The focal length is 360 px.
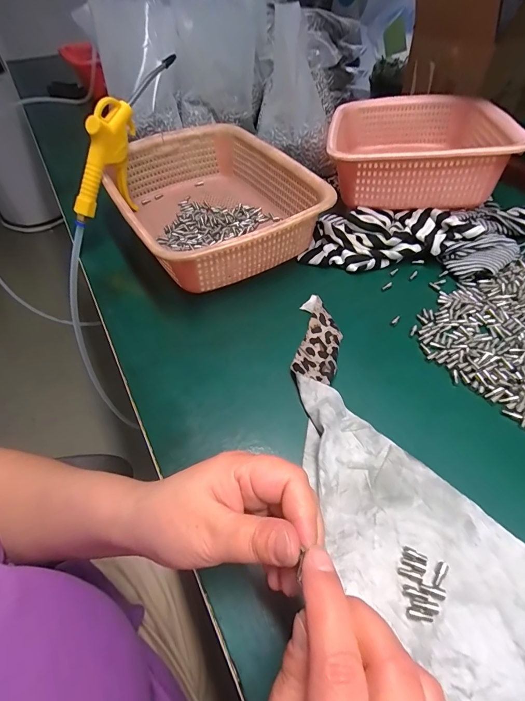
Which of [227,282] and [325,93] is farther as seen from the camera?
[325,93]

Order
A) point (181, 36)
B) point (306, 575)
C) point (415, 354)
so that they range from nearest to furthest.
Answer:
point (306, 575)
point (415, 354)
point (181, 36)

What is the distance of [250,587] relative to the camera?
225 mm

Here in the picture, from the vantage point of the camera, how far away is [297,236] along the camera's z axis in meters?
0.398

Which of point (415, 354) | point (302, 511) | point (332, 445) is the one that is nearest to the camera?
point (302, 511)

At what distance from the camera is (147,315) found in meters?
0.418

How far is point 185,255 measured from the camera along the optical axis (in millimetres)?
330

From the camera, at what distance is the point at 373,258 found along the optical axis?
0.412 metres

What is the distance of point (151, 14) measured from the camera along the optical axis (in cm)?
50.5

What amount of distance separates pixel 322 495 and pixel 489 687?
12.4 cm

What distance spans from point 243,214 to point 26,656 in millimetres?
481

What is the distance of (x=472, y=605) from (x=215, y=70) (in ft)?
2.598

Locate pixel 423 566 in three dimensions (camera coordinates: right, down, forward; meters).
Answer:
(0.099, 0.133, 0.220)

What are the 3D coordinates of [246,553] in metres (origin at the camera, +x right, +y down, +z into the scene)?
(-0.008, 0.100, 0.176)

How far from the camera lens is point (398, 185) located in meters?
0.411

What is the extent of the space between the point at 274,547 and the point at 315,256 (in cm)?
33.3

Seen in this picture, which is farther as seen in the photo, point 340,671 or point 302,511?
point 302,511

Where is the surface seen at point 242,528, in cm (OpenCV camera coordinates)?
(-1.0, 9.0, 18.0)

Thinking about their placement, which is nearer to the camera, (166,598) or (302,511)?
(302,511)

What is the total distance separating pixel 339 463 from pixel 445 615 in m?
0.104

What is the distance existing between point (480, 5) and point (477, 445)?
60.4 cm

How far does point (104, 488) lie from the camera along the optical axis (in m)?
0.233

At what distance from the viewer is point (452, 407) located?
30.0 cm
